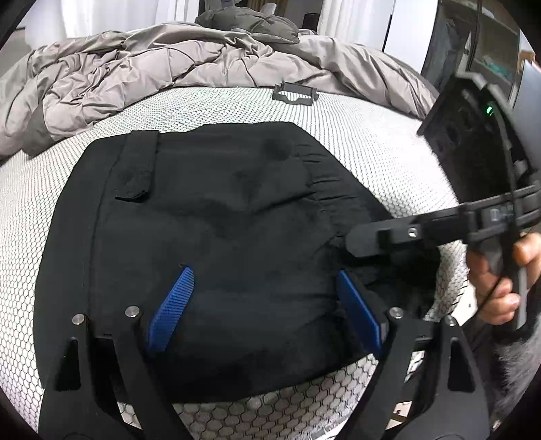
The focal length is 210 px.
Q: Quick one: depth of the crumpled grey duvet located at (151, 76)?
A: 39.2 cm
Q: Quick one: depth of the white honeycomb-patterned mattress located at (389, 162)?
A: 33.1 cm
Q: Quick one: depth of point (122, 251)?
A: 13.6 cm
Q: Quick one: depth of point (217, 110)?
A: 37.6 cm
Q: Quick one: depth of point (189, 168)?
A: 20.7 cm
